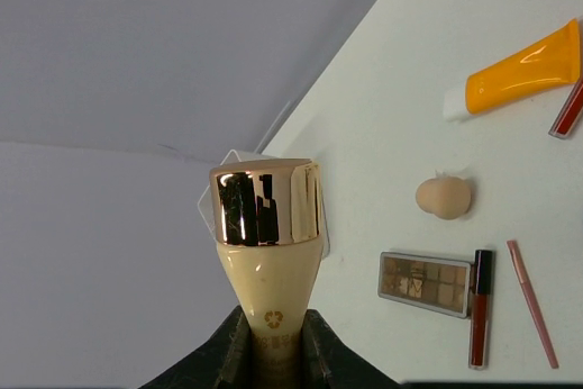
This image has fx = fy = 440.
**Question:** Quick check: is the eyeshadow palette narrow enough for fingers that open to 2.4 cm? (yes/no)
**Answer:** No

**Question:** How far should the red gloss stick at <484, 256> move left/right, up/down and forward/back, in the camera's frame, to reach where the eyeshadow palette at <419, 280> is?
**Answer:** 3.1 cm to the left, 2.4 cm down, 7.6 cm forward

